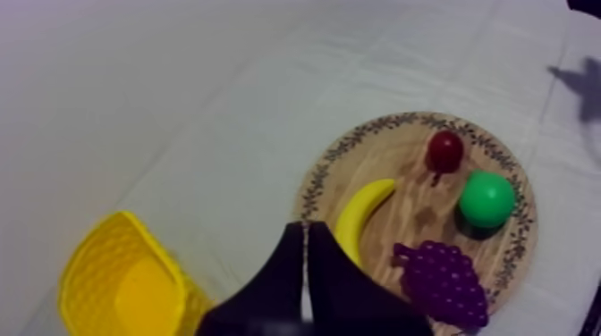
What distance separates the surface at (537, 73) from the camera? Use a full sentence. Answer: Seen from the camera, the surface at (537, 73) lies at a depth of 0.483m.
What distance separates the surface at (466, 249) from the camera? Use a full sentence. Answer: Seen from the camera, the surface at (466, 249) lies at a depth of 0.383m.
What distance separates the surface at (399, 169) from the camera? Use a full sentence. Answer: Seen from the camera, the surface at (399, 169) lies at a depth of 0.479m.
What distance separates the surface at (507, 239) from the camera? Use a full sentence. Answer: Seen from the camera, the surface at (507, 239) lies at a depth of 0.364m.
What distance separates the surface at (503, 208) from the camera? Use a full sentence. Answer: Seen from the camera, the surface at (503, 208) lies at a depth of 0.346m.
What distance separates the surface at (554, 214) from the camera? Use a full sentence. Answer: Seen from the camera, the surface at (554, 214) lies at a depth of 0.360m.
